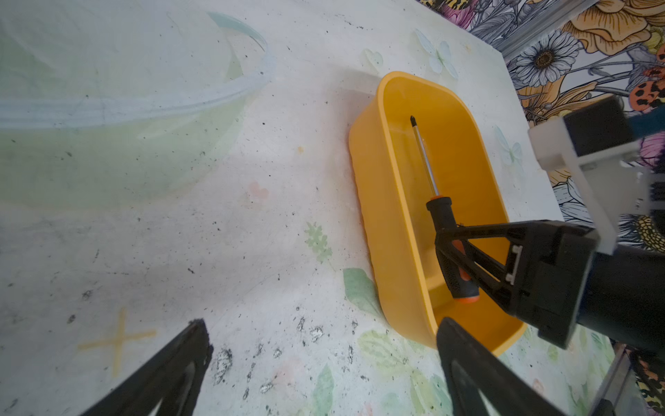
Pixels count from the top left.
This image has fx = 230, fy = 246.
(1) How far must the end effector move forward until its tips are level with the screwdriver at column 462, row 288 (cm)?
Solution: 10.1 centimetres
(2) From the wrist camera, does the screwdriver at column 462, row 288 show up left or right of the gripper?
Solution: right
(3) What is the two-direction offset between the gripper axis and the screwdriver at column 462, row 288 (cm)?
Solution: right 12.9 centimetres; down 8.0 centimetres
